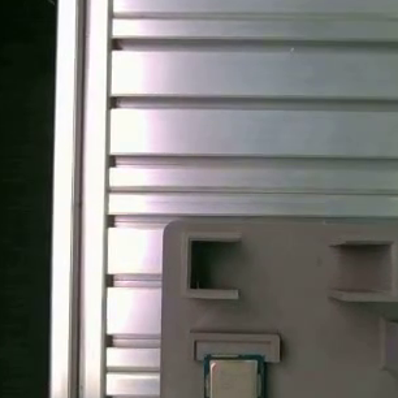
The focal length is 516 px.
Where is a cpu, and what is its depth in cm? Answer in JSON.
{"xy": [233, 385], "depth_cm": 32.0}
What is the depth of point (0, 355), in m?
1.22
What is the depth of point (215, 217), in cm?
34.6
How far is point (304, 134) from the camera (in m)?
0.35
